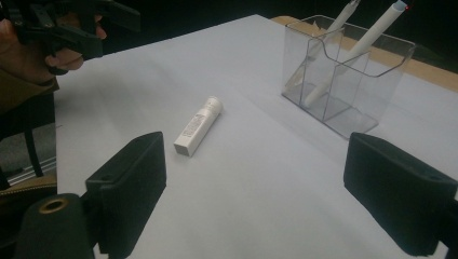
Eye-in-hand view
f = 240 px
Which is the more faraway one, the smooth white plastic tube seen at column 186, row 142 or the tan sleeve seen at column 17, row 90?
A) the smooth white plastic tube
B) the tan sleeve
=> B) the tan sleeve
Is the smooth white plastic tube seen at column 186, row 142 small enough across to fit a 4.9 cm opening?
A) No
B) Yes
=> B) Yes
